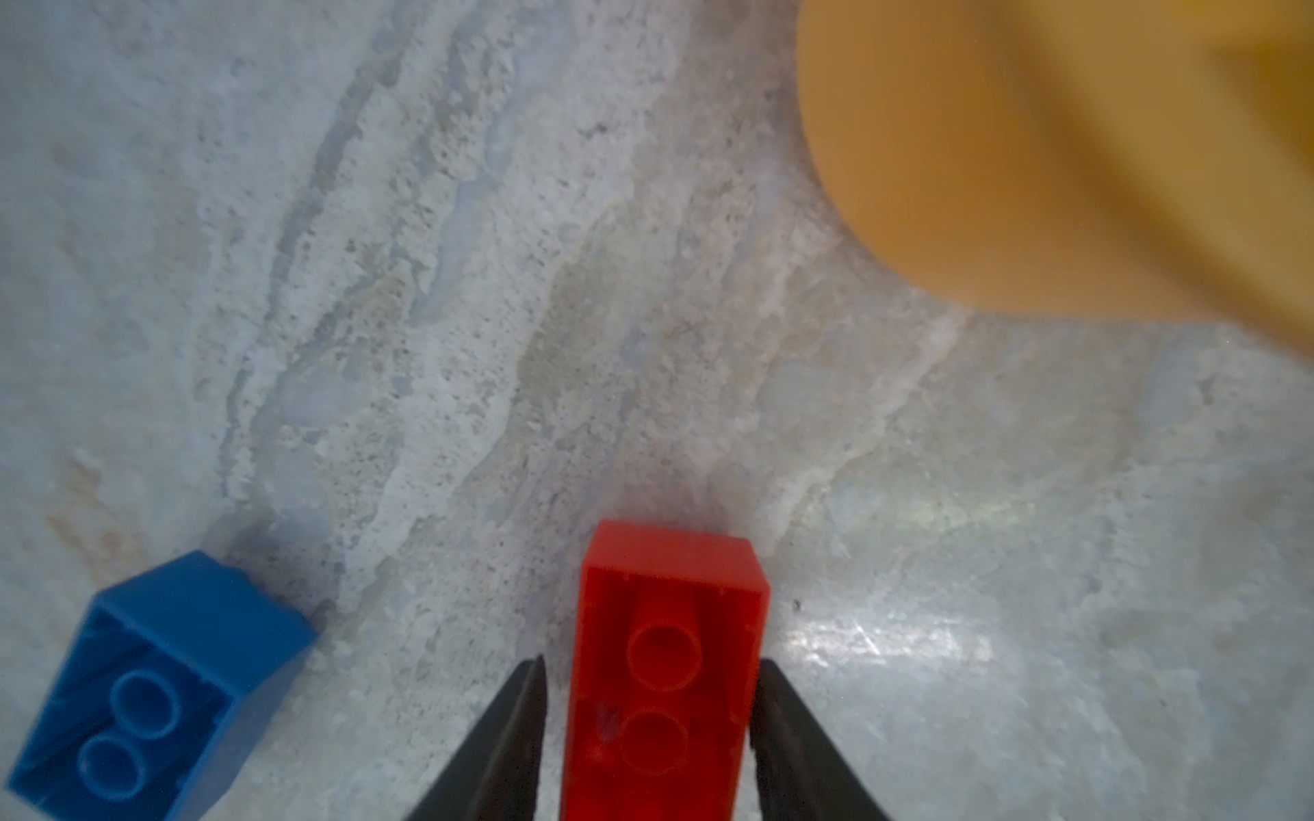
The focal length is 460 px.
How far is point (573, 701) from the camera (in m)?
0.080
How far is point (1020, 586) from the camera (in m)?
0.098
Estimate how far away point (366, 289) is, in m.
0.095
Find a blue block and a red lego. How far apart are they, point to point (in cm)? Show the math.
Blue block: pixel (185, 659), depth ≈ 8.4 cm
Red lego: pixel (673, 588), depth ≈ 8.1 cm
Difference in the image plane ≈ 9.0 cm
Depth difference = 8.4 − 8.1 = 0.3 cm
Straight-line distance = √(difference in the image plane² + depth difference²) = √(9.0² + 0.3²) = 9.0 cm
